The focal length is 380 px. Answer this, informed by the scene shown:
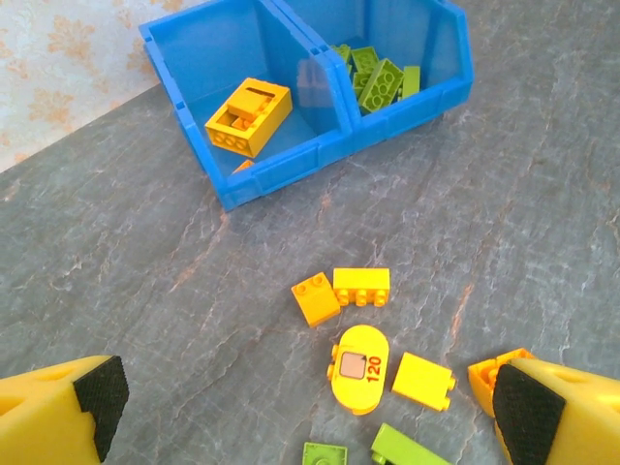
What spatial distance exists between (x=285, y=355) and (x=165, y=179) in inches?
10.32

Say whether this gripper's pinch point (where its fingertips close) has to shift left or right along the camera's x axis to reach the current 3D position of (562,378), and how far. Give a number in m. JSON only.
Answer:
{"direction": "right", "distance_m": 0.052}

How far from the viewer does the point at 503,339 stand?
0.32m

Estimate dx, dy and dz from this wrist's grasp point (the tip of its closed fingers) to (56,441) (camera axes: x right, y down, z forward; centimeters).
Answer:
(-4.7, 0.3, -2.5)

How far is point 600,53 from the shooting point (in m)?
0.49

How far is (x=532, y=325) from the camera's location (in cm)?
32.2

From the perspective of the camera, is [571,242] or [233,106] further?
[233,106]

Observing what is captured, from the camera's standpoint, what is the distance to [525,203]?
0.39 metres

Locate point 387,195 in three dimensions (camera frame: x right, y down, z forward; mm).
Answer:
(88, -41, 411)

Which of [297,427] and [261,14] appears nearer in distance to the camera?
[297,427]

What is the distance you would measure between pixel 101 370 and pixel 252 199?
32.1 centimetres

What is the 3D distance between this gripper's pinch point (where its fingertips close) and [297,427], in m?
0.24

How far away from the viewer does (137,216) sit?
43.3 cm

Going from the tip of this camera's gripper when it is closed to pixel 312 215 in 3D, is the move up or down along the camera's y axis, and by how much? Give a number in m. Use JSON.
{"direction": "up", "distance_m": 0.054}

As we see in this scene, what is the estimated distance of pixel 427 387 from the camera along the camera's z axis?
0.952 ft

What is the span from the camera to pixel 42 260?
41.6 centimetres

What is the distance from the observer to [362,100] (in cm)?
44.7

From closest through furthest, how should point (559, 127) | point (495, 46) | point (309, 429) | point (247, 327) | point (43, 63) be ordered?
1. point (309, 429)
2. point (247, 327)
3. point (559, 127)
4. point (43, 63)
5. point (495, 46)

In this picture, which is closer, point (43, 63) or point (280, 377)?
point (280, 377)

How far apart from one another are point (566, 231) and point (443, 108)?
182 mm

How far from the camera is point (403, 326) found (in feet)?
1.09

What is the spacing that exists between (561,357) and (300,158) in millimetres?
289

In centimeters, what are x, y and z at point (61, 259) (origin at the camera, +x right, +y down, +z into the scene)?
(-26.7, 2.8, 41.4)

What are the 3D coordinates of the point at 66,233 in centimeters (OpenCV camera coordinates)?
(-27.3, 0.1, 43.2)

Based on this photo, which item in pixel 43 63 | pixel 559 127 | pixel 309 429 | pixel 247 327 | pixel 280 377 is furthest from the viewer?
pixel 43 63

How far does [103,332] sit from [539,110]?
1.772ft

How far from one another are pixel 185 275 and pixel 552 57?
54.1 cm
